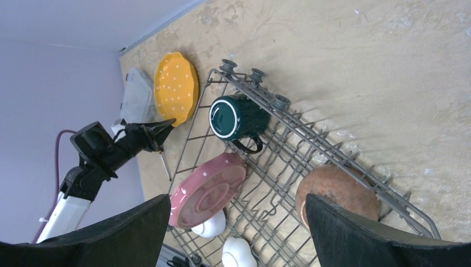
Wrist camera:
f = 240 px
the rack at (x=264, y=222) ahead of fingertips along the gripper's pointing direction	187 millimeters
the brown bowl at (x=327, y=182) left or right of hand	Right
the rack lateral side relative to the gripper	Right
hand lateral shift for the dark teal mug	Right by 6 millimeters
